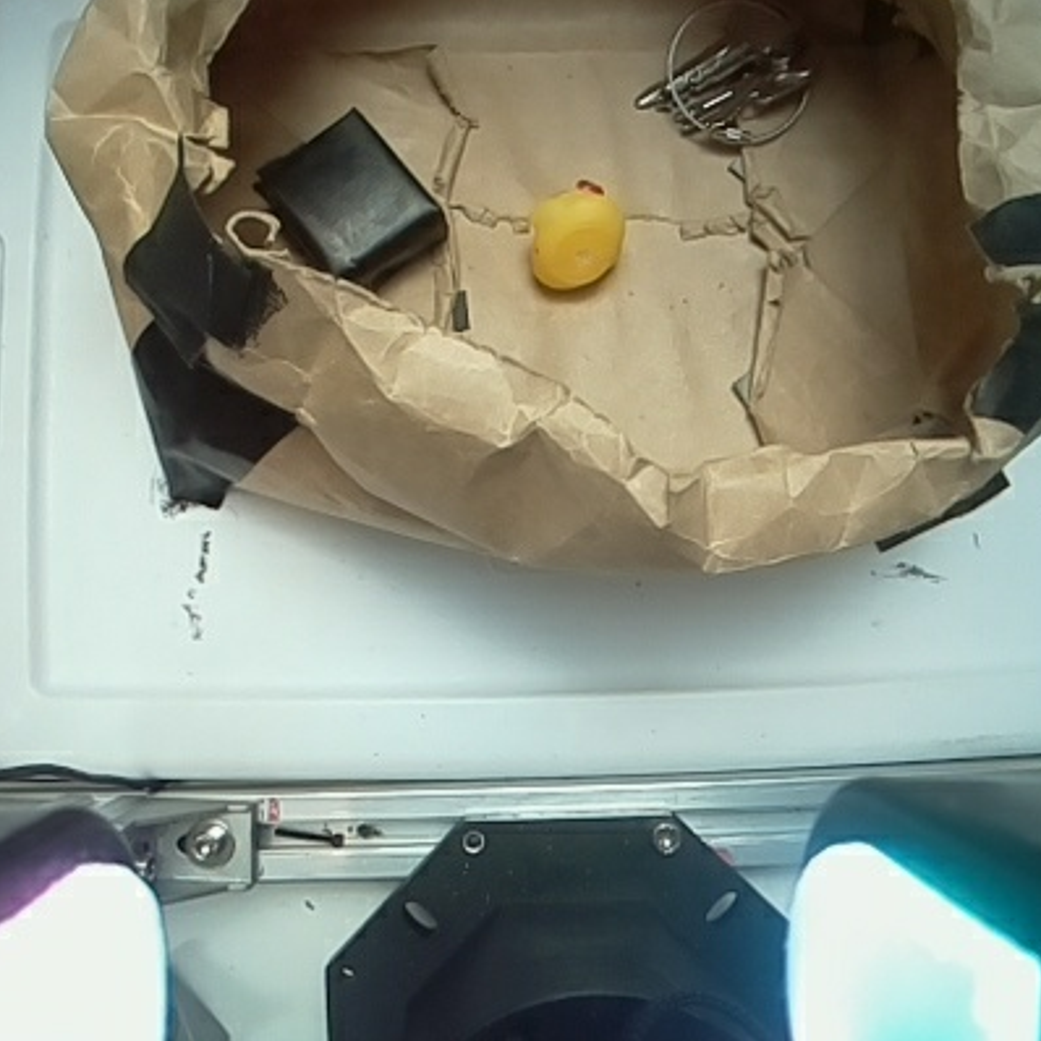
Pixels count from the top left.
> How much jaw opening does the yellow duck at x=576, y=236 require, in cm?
3.0 centimeters
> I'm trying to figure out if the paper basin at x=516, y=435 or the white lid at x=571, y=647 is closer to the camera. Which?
the paper basin
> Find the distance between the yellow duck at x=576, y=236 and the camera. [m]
0.275 meters
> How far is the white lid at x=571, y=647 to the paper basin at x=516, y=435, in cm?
12.1 centimeters
